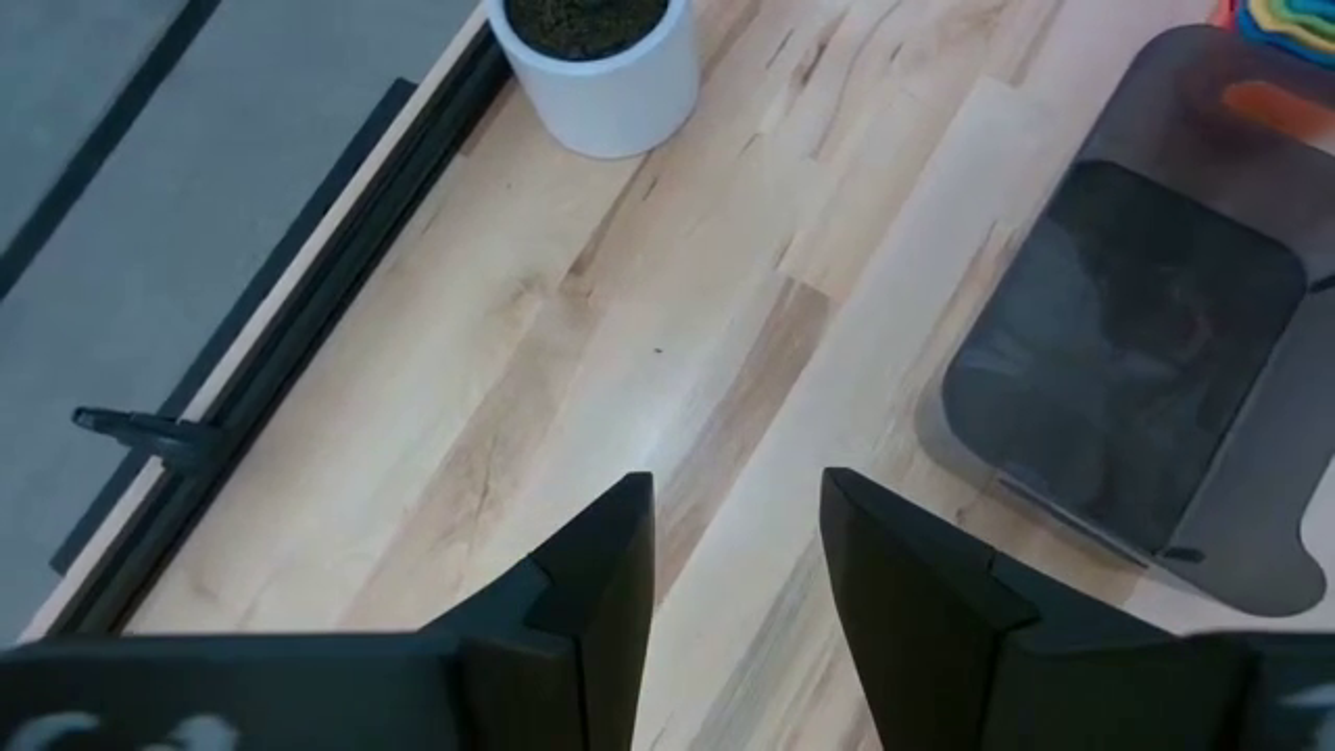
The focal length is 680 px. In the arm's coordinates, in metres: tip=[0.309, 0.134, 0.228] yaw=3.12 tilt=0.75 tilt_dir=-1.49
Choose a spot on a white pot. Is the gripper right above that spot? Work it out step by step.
White pot: pixel (614, 103)
Where the gripper would land: (744, 606)
Error right in the picture ≈ -0.052 m
Error up in the picture ≈ 0.224 m
Picture right, in the arm's axes = (cos(yaw), sin(yaw)) = (cos(3.12), sin(3.12)) = (-1.000, 0.022)
Picture up, in the arm's axes = (-sin(yaw), cos(yaw)) = (-0.022, -1.000)
Move = error right · picture right + error up · picture up = -0.052 · (-1.000, 0.022) + 0.224 · (-0.022, -1.000) = (0.047, -0.225) m
Goal = tip + move = (0.309, 0.134) + (0.047, -0.225) = (0.356, -0.091) m
Distance to move = √(0.047² + (-0.225)²) = 0.230 m
Lined up (within 0.02 m)? 0.230 ≥ 0.02, so no
